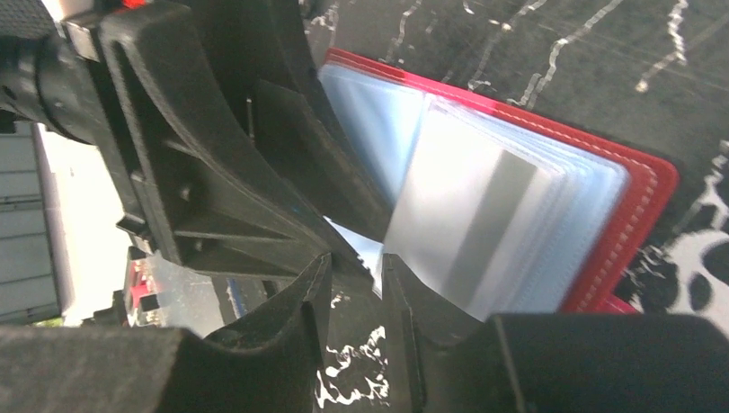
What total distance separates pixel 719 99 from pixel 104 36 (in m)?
0.149

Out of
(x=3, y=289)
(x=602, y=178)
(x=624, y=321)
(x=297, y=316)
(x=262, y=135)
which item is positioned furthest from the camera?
(x=3, y=289)

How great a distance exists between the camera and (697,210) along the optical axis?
3.88 inches

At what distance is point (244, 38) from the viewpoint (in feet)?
0.472

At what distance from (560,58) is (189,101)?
0.111 m

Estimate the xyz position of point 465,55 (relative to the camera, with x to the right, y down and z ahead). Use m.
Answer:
(0.038, -0.056, 0.146)

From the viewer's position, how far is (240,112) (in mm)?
160

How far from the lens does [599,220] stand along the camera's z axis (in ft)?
0.367

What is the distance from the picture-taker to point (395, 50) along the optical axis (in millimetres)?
174

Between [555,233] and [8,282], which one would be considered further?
[8,282]

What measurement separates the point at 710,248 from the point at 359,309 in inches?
6.30

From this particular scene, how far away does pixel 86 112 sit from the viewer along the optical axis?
0.123 metres

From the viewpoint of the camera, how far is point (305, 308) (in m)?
0.091

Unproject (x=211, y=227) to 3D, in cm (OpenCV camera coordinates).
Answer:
(-5.8, 0.8, 14.8)

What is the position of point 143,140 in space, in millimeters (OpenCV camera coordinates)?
(-66, -20, 116)

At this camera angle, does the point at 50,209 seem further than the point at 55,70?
Yes

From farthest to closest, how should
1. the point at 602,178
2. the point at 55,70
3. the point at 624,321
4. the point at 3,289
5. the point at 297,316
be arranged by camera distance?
the point at 3,289 > the point at 55,70 > the point at 602,178 > the point at 297,316 > the point at 624,321

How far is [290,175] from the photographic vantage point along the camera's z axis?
178mm

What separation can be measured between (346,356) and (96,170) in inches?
33.51

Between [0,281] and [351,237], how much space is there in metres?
2.358

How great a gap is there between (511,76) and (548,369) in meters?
0.122

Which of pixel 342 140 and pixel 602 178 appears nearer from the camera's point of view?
pixel 602 178

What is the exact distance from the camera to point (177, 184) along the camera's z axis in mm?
136
